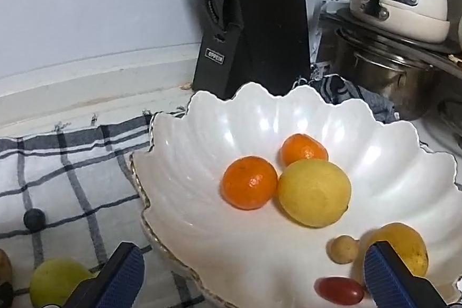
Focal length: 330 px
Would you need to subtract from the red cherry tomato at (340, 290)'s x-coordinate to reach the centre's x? Yes.
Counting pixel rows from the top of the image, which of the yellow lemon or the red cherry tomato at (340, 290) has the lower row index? The yellow lemon.
